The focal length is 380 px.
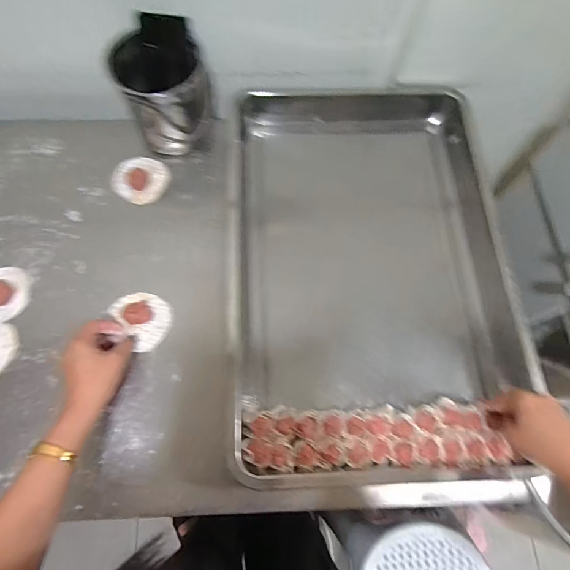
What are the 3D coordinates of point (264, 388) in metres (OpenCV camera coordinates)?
(-0.028, 0.138, 0.501)

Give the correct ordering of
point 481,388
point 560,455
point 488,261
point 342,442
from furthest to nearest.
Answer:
point 488,261
point 481,388
point 342,442
point 560,455

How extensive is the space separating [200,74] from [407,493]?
2.113ft

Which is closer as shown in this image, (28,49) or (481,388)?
(481,388)

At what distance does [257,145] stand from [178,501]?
54.1 cm

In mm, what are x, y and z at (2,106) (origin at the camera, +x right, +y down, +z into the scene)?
(-543, -343, 717)

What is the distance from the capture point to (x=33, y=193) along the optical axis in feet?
1.91

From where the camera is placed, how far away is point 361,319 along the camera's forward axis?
0.58m

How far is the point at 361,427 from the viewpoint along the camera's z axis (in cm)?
46.7

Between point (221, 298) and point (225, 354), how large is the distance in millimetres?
75

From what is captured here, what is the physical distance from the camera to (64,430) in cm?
39.0

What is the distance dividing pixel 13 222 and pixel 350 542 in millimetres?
873

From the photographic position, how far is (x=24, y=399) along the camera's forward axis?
1.574 ft

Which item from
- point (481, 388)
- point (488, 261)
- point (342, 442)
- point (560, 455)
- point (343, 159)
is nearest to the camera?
point (560, 455)

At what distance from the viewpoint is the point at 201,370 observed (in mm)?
498

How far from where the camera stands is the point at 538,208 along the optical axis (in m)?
0.70

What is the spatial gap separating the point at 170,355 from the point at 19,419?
20.8 centimetres

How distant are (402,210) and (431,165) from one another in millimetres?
92

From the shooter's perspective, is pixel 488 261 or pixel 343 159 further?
pixel 343 159

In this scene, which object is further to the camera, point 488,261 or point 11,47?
point 11,47

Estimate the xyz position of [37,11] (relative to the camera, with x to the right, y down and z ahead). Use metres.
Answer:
(-0.449, -0.494, 0.684)

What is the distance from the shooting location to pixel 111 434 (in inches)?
18.50

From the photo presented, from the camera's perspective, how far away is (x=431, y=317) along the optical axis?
0.57 m
